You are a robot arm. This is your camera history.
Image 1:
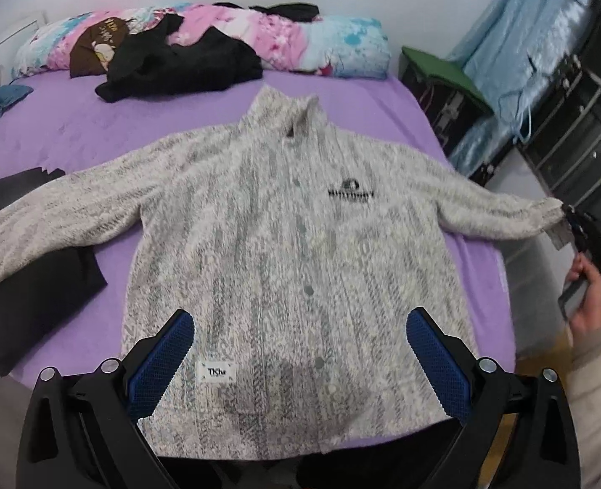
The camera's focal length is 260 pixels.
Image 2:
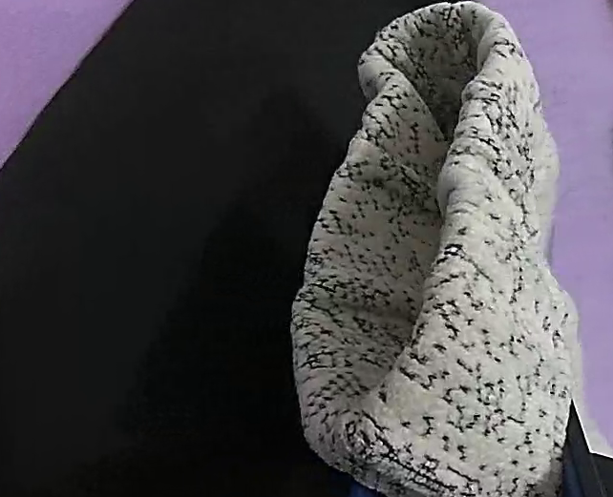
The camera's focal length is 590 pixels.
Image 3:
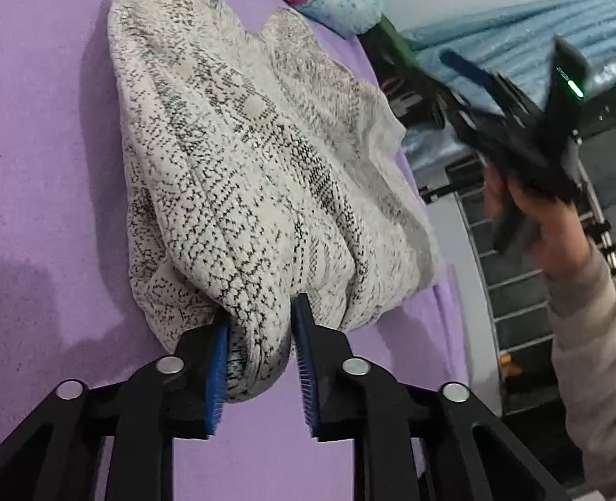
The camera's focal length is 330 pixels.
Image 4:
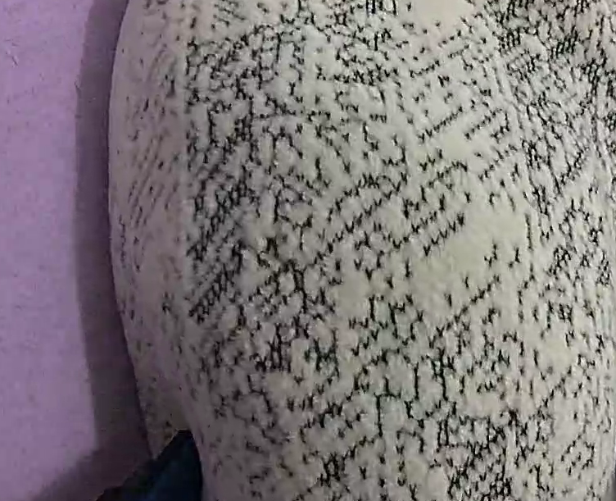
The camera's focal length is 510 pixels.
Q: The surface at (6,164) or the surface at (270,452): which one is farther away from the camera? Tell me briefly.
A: The surface at (6,164), I'd say.
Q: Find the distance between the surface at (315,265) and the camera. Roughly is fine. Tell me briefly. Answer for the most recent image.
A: Depth: 82 mm.
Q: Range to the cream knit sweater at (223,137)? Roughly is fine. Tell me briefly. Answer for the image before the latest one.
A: Close to 123 mm.
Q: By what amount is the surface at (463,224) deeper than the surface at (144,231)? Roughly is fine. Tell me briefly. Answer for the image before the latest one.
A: Roughly 1137 mm farther from the camera.
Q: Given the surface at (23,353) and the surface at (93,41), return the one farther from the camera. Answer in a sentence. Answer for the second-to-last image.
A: The surface at (93,41) is further away.
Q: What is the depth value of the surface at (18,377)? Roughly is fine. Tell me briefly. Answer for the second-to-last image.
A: Looks like 86 mm.
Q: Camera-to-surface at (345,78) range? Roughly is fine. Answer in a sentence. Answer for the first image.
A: The camera is 830 mm from the surface at (345,78).
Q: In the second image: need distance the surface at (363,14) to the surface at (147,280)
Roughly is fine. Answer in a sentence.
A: That's roughly 147 mm.
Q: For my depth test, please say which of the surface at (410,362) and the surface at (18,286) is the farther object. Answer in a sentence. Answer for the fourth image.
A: The more distant is the surface at (18,286).
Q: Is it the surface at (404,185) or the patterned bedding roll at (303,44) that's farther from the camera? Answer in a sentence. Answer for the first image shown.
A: My answer is the patterned bedding roll at (303,44).
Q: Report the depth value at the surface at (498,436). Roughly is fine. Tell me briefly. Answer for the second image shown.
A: About 87 mm.
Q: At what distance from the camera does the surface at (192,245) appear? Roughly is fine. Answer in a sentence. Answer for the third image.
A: It's 98 mm away.
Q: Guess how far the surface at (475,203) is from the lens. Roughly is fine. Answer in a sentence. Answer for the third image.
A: It's roughly 1309 mm from the lens.
